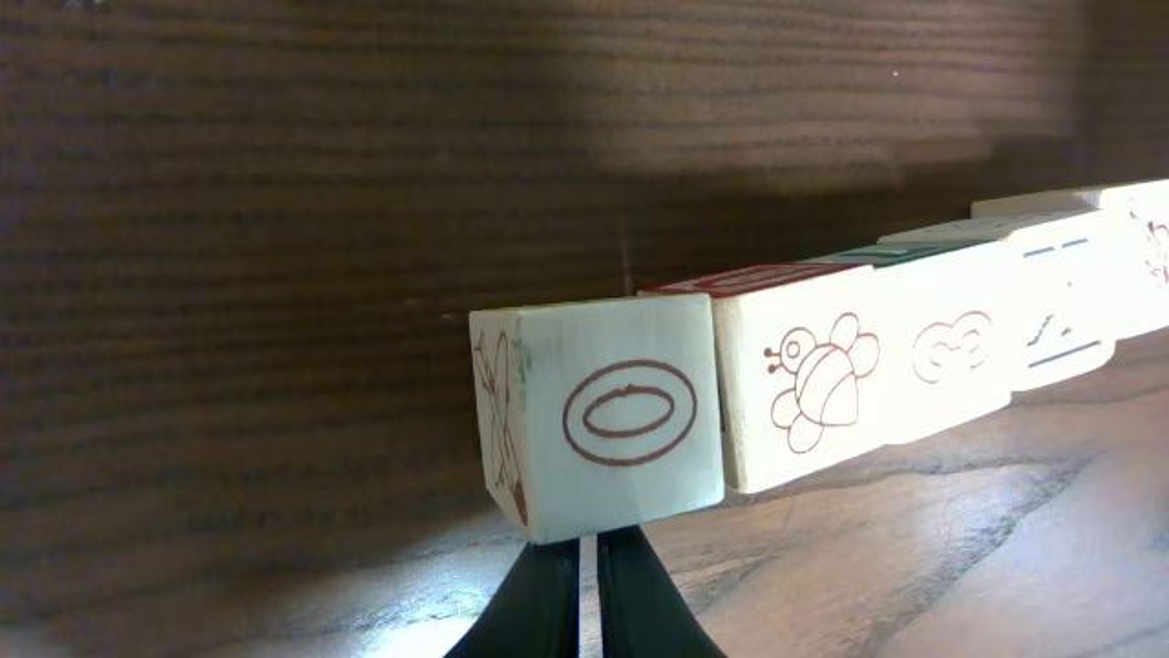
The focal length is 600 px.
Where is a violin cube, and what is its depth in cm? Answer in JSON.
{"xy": [594, 368], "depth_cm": 7.7}
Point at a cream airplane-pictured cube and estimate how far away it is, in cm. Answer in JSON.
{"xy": [1135, 304], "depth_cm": 12.1}
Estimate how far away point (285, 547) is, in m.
0.093
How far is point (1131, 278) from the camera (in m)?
0.120
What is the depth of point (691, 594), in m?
0.122
